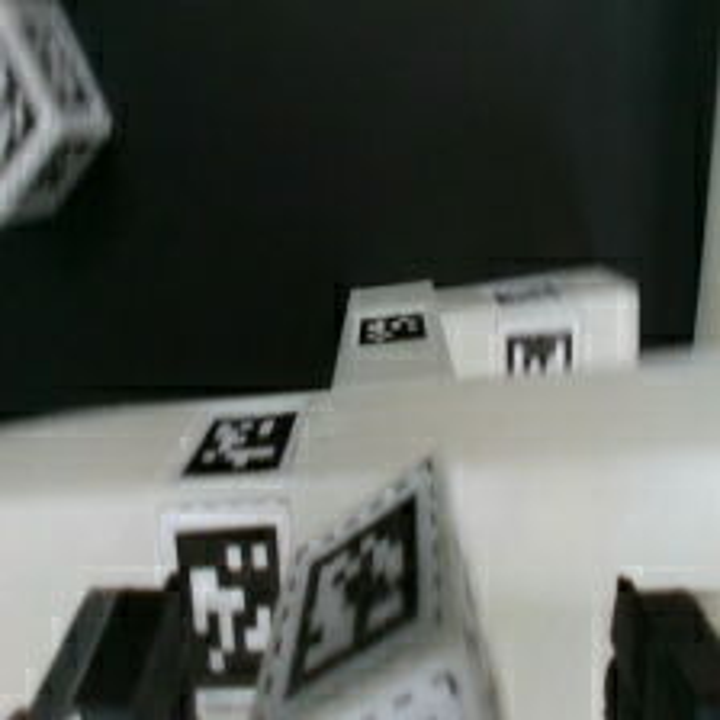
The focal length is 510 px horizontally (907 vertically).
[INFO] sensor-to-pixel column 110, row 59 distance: 7.1 inches
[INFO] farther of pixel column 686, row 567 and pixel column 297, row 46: Pixel column 297, row 46
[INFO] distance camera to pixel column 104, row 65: 7.1 inches
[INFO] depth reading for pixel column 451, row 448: 3.7 inches
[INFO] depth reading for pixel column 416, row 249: 7.2 inches
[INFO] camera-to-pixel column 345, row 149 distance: 7.1 inches
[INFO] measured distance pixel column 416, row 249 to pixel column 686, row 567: 4.4 inches
